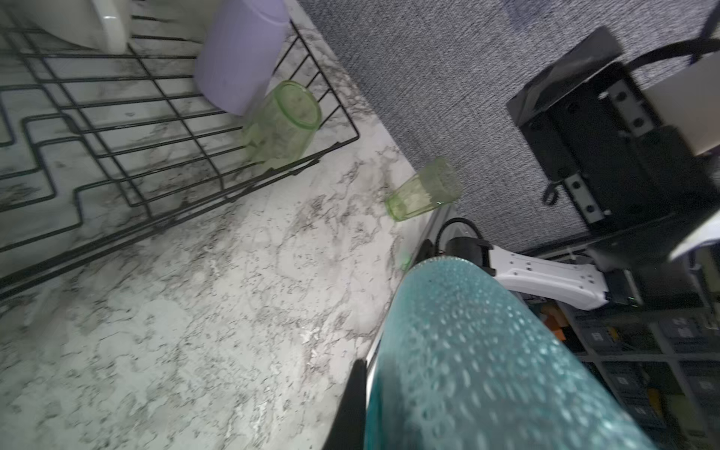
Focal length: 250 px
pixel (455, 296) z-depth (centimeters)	8.7
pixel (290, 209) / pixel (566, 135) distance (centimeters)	33.7
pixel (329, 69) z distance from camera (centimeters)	56.4
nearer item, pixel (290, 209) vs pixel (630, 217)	pixel (630, 217)
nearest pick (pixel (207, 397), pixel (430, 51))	pixel (207, 397)
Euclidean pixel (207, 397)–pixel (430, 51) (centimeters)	69.1
